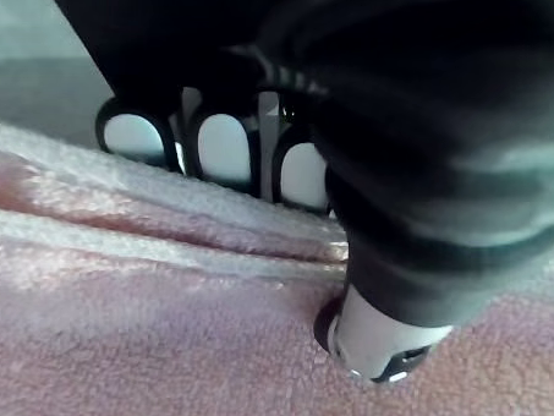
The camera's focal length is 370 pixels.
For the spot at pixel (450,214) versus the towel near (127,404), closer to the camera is the spot at pixel (450,214).
